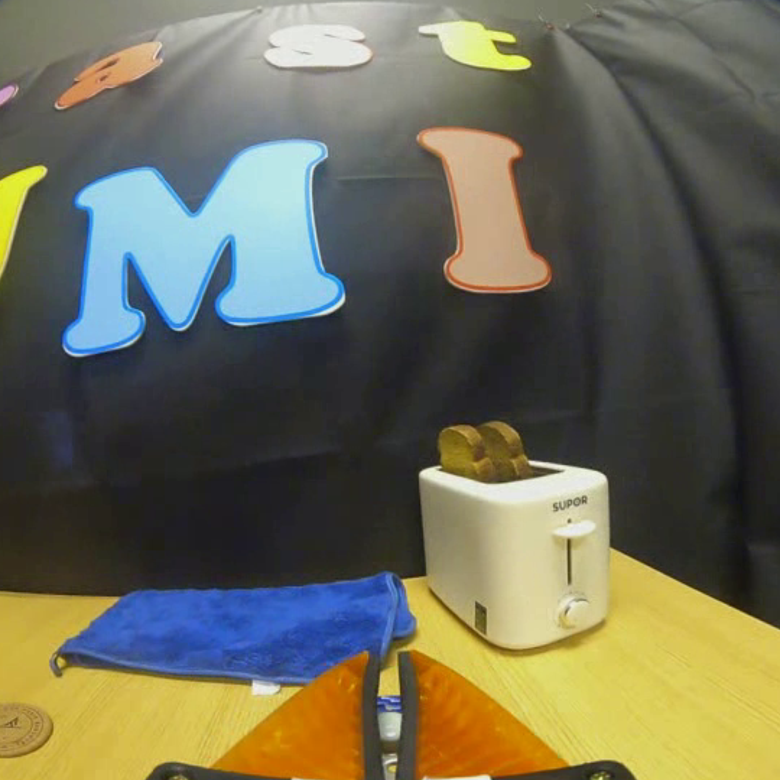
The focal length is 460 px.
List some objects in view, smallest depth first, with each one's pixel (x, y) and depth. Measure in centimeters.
white toaster: [525, 562], 33.2 cm
blue towel: [288, 634], 38.2 cm
toasted bread slice: [503, 445], 42.5 cm
toasted bread slice: [462, 452], 44.6 cm
blue letter M: [260, 207], 51.0 cm

